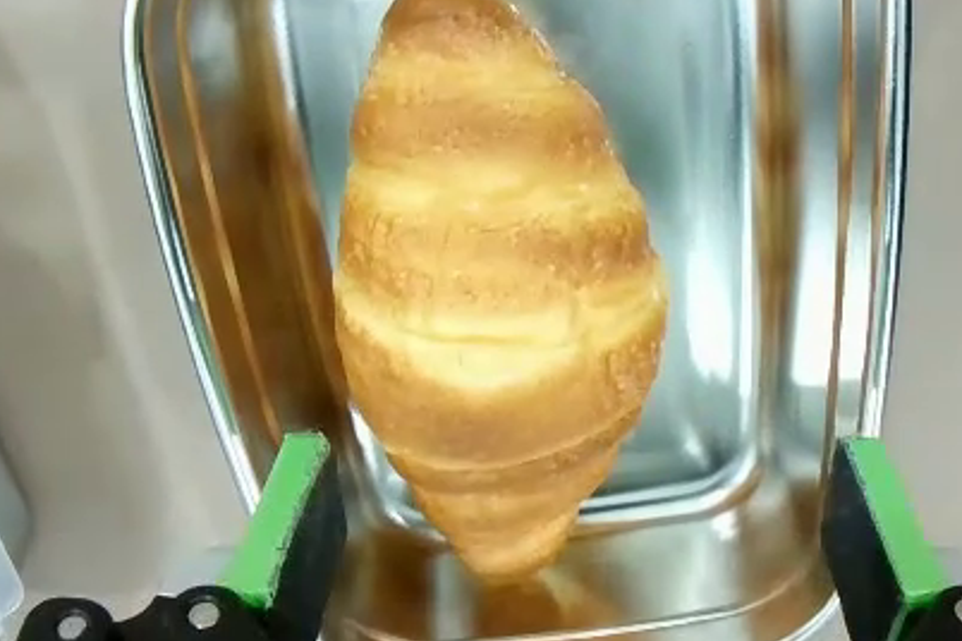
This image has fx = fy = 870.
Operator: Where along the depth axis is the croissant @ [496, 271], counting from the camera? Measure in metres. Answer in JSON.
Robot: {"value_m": 0.153}
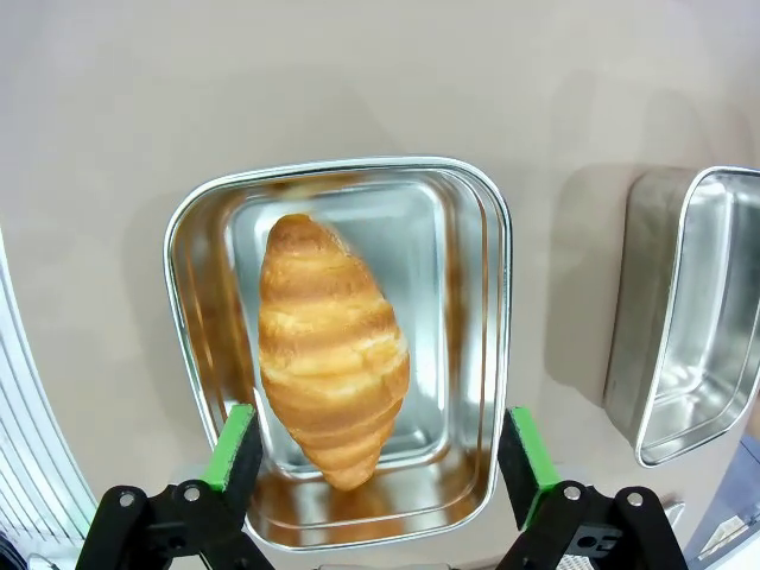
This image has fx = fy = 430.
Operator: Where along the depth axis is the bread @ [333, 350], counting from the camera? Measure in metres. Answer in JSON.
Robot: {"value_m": 0.175}
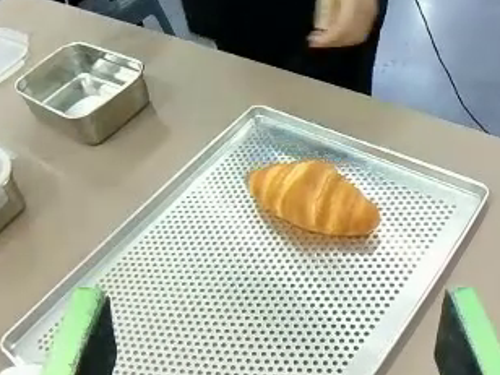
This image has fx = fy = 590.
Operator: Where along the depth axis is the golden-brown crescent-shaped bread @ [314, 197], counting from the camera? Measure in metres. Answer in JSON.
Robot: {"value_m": 0.540}
